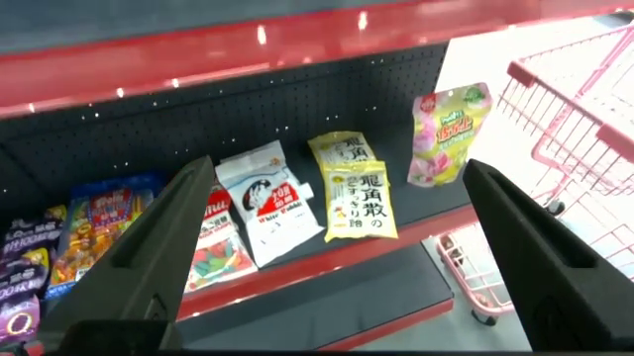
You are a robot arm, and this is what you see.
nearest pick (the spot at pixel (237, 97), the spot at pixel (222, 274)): spot at pixel (222, 274)
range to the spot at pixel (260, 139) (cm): 71.2
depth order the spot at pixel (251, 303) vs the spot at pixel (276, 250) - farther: spot at pixel (251, 303)
